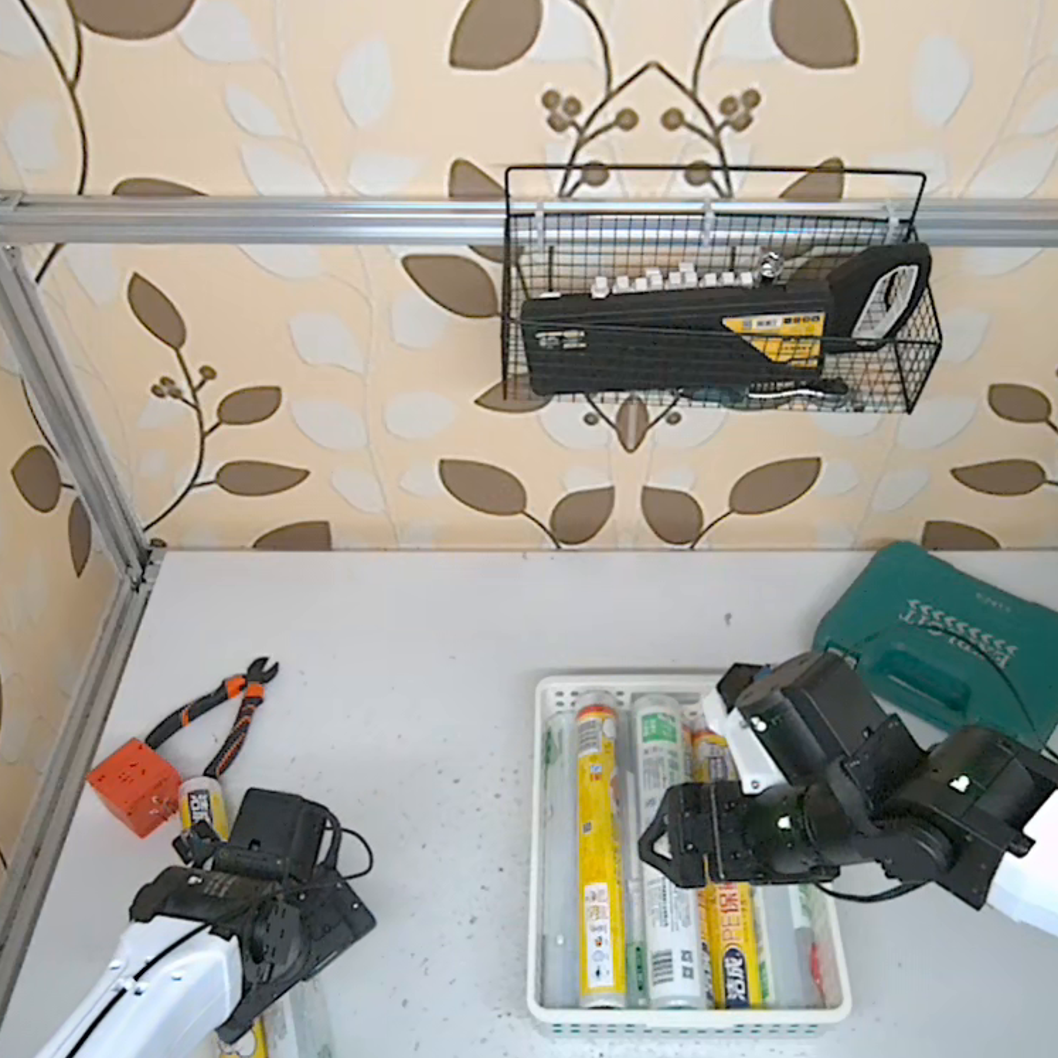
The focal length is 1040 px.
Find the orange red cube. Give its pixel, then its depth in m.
(133, 783), 0.969 m
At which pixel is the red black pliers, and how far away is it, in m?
(249, 687), 1.095 m
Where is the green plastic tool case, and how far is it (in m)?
(939, 636), 1.089 m
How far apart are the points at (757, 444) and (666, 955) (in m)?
0.577
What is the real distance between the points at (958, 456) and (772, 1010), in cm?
64.9
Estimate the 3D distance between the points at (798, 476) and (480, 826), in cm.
53.1
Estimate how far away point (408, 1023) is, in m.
0.889
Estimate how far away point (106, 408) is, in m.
1.111
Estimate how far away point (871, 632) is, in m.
1.095
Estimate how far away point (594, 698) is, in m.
1.010
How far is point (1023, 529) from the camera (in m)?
1.234
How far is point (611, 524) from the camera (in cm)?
124.1
